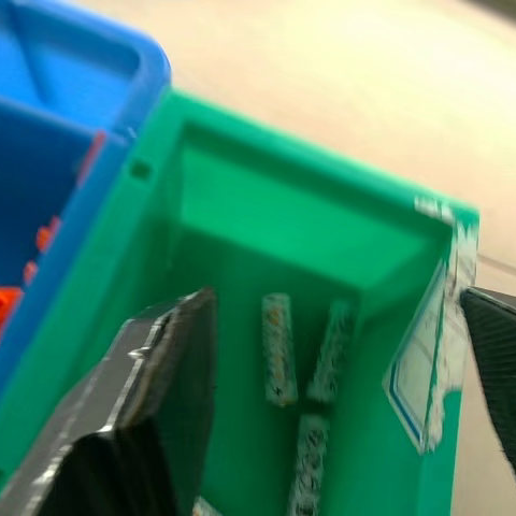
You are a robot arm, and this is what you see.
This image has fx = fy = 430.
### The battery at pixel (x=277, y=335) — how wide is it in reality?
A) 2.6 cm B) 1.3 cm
B

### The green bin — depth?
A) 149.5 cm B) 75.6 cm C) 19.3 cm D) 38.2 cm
C

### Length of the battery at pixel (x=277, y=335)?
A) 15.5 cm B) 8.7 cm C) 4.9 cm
C

